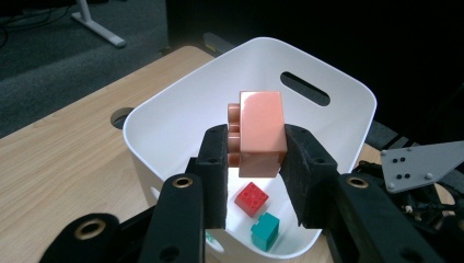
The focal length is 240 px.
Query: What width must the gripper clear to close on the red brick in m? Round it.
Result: 0.03 m
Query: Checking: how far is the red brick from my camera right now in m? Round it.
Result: 0.30 m
